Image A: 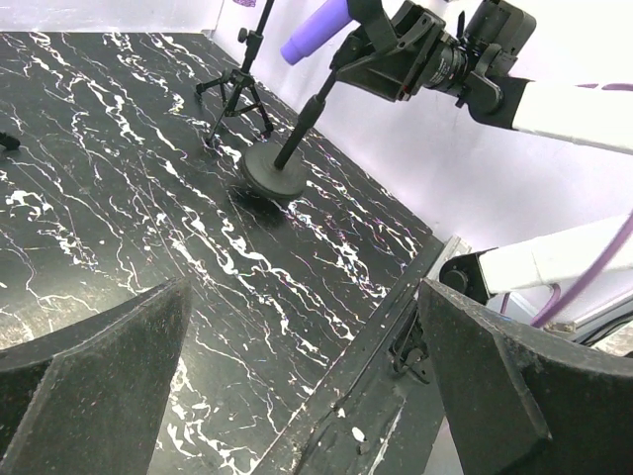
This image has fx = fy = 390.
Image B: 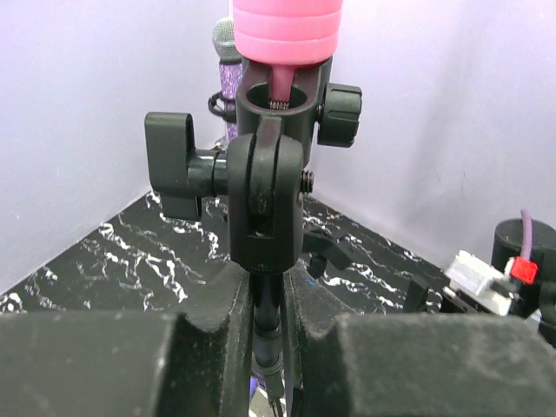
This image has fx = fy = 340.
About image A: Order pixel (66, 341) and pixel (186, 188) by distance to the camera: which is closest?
Pixel (66, 341) is closer.
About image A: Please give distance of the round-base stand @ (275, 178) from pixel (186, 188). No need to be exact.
Somewhere around 13 centimetres.
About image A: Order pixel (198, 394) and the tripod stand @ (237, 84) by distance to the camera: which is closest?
That's pixel (198, 394).
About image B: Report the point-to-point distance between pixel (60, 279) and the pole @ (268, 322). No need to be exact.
I'd say 66 centimetres.
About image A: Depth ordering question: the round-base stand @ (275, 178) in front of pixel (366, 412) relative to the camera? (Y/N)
N
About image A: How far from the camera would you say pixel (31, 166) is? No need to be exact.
Around 46 centimetres.
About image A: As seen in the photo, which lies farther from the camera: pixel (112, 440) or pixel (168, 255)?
Probably pixel (168, 255).
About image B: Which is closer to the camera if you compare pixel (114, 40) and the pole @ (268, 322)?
The pole @ (268, 322).
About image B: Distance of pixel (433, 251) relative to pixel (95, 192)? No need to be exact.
I'd say 73 centimetres.
